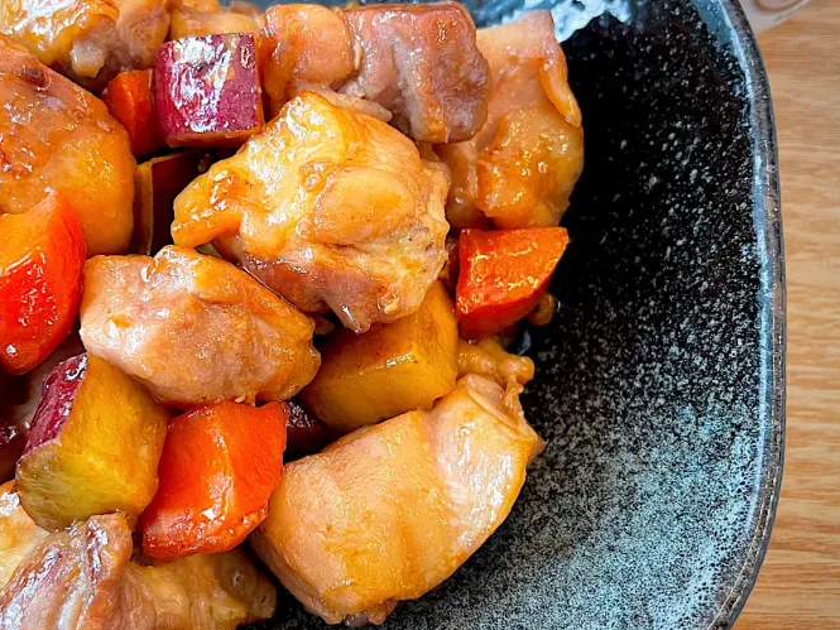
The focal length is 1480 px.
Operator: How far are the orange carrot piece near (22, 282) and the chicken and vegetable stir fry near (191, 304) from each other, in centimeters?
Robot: 3.0 centimeters
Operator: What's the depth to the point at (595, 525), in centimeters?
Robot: 26.5 centimeters
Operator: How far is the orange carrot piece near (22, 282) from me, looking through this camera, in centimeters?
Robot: 25.1 centimeters
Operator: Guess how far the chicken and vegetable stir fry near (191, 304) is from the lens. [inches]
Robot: 9.7 inches
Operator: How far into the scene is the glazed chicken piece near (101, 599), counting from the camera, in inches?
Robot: 9.5 inches
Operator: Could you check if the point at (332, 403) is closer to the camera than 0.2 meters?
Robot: nope
